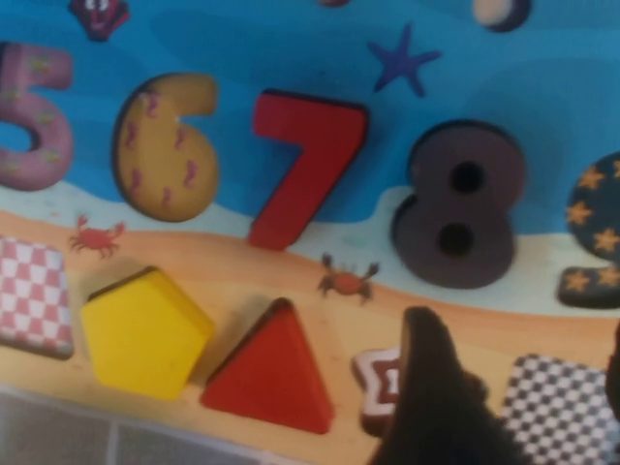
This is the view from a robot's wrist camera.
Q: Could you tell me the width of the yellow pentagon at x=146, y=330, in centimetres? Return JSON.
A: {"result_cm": 3.5}
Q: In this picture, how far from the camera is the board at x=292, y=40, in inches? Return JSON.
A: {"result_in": 5.6}
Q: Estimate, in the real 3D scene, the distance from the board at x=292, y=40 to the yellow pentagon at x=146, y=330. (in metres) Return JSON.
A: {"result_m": 0.085}
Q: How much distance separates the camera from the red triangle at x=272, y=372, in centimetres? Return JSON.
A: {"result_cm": 16.0}
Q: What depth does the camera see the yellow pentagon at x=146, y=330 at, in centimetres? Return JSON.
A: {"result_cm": 16.0}
